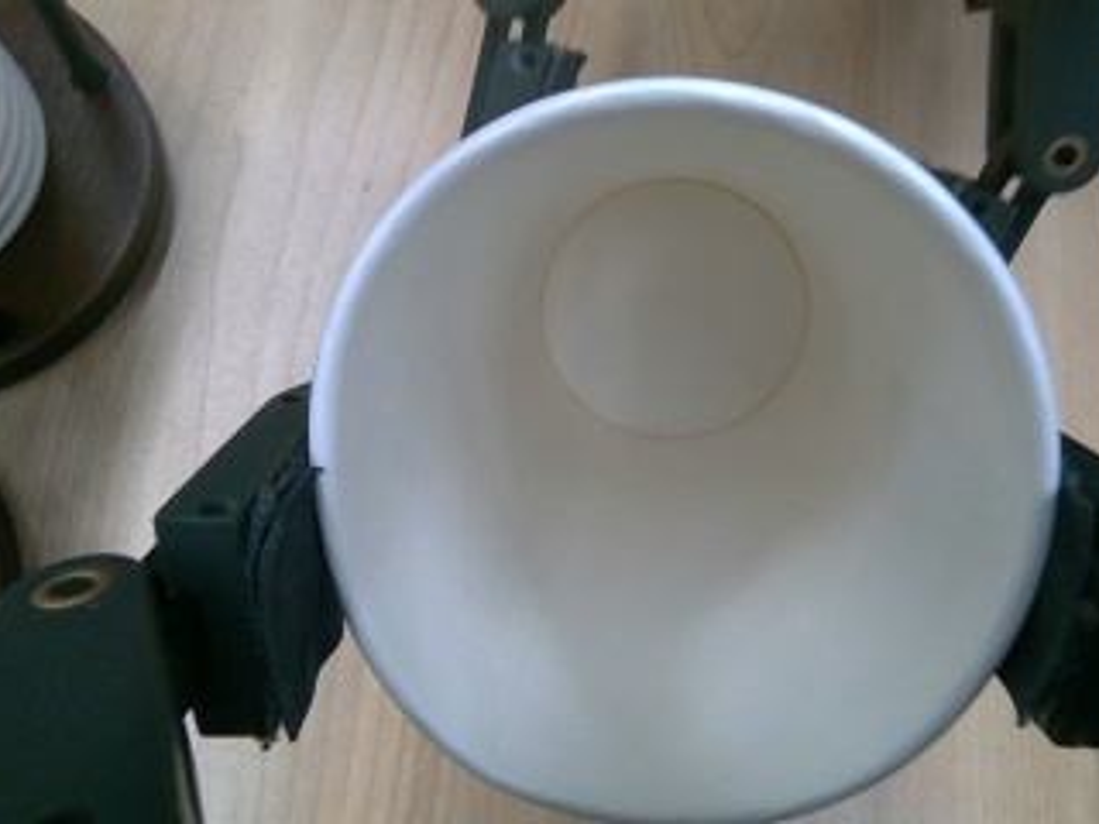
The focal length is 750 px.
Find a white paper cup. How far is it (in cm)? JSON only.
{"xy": [650, 623], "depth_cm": 9.2}
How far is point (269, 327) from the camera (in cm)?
18.1
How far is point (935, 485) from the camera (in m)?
0.076
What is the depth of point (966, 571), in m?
0.071
